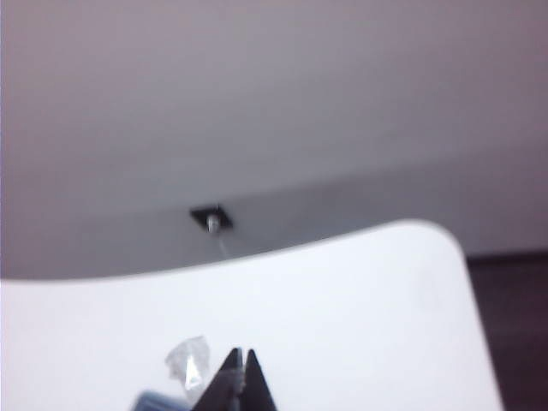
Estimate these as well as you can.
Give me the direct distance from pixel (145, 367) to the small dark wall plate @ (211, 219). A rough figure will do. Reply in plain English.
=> About 0.57m, straight-line.
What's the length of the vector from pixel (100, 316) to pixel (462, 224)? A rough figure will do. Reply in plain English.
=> Around 0.78m, point to point.
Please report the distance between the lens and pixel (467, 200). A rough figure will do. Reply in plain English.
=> I'd estimate 0.84m.
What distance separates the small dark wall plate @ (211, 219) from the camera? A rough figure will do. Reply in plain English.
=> Looks like 0.97m.
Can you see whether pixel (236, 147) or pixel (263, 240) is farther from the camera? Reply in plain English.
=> Pixel (263, 240) is deeper.
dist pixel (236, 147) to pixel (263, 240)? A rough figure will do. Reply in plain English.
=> About 0.33m apart.
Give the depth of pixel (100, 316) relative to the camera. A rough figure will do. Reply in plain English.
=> Around 0.48m.
